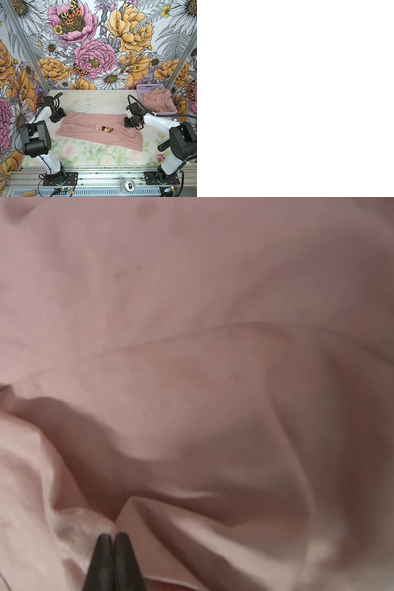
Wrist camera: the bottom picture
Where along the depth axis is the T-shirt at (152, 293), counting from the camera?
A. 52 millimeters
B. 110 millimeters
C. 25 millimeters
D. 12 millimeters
B. 110 millimeters
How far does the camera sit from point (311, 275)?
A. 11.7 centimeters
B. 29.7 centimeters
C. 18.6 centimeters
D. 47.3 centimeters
A. 11.7 centimeters
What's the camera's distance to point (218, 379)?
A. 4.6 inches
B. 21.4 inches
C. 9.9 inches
A. 4.6 inches
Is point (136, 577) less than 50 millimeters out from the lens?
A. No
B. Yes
A. No
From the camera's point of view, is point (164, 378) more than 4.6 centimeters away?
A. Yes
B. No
A. Yes
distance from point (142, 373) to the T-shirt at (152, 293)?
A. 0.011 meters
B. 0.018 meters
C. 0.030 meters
C. 0.030 meters
